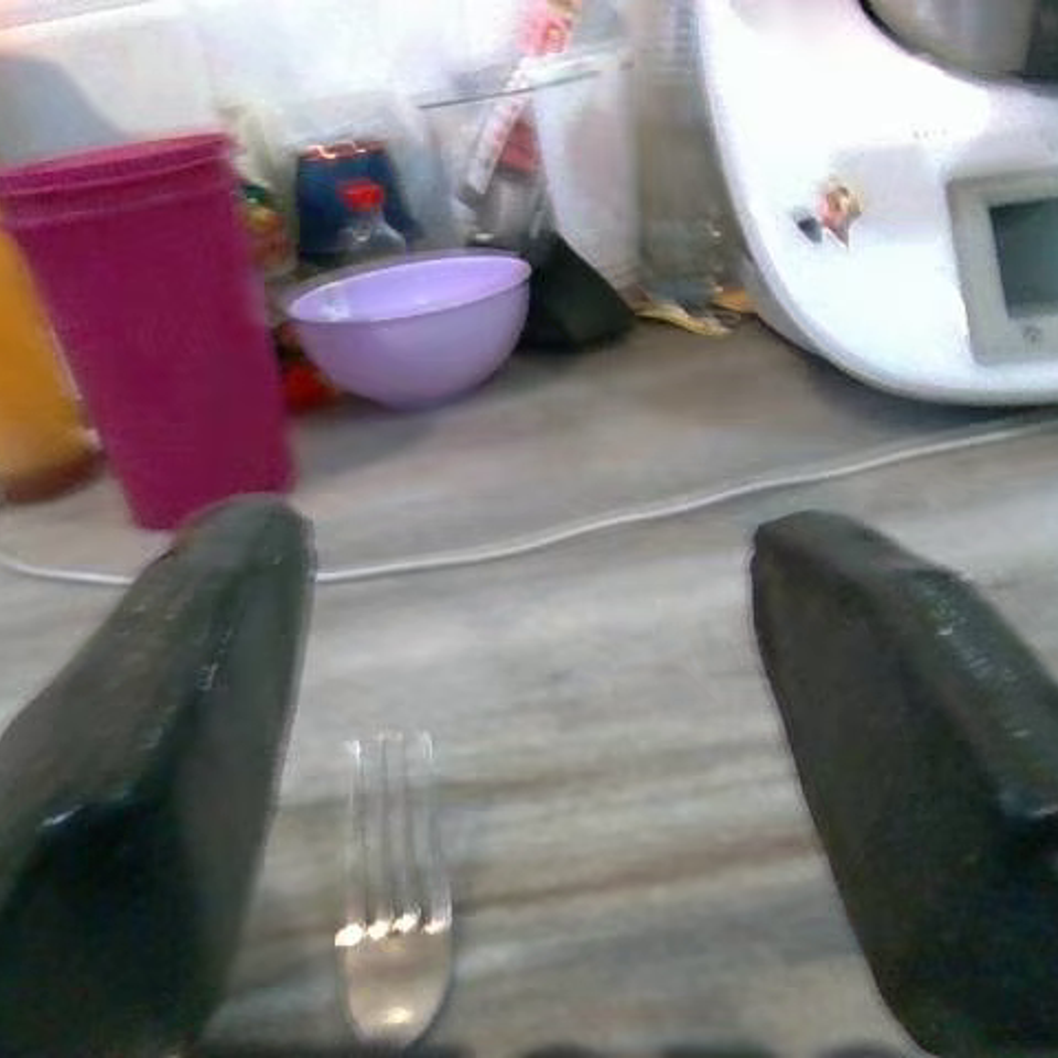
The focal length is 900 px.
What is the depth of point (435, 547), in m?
0.35
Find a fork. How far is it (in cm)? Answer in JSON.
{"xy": [397, 918], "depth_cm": 19.9}
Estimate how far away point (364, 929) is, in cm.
19.8
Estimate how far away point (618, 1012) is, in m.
0.17
